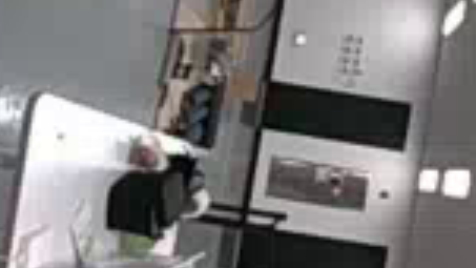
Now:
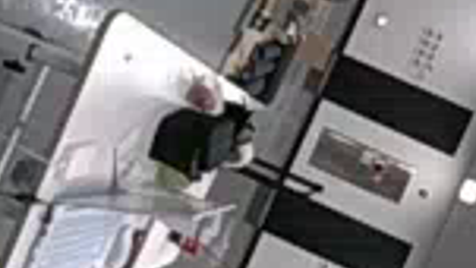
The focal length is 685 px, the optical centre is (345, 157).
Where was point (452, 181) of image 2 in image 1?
[409, 175]
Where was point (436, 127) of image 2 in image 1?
[379, 128]
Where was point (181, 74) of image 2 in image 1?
[117, 139]
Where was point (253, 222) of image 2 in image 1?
[227, 267]
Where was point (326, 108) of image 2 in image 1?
[269, 137]
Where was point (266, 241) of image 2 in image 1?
out of view
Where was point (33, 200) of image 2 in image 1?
out of view
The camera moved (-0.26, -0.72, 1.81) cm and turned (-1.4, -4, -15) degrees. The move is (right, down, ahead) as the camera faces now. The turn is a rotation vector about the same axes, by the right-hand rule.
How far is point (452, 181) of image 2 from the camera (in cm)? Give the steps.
Match in image 1: (409, 175)
Lens distortion: small
Corrected for the turn = (409, 175) rotated by (1.4, 4, 15) degrees = (452, 181)
Disparity in x = 452 − 452 = 0 px, too small to triangulate
Estimated depth ≈ 963.8 cm
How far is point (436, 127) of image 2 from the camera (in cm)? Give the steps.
Match in image 1: (379, 128)
Lens distortion: small
Corrected for the turn = (379, 128) rotated by (1.4, 4, 15) degrees = (435, 127)
Disparity in x = 435 − 436 = -1 px, too small to triangulate
Estimated depth ≈ 962.7 cm
